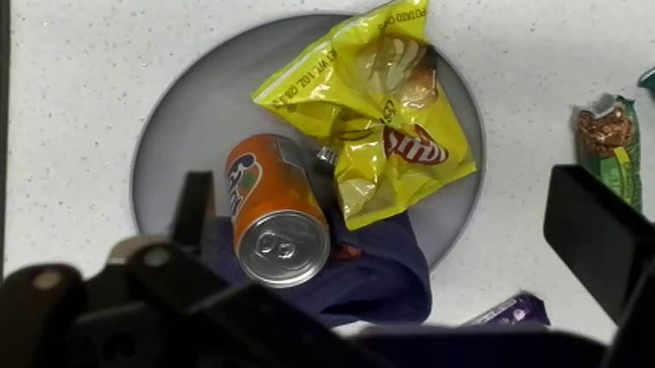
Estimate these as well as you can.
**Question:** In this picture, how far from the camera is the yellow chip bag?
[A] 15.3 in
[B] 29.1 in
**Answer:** [A]

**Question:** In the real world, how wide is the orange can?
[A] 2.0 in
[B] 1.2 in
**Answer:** [A]

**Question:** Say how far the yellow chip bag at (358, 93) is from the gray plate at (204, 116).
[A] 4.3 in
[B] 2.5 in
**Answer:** [A]

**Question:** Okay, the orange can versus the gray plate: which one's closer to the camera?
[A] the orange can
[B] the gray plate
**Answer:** [A]

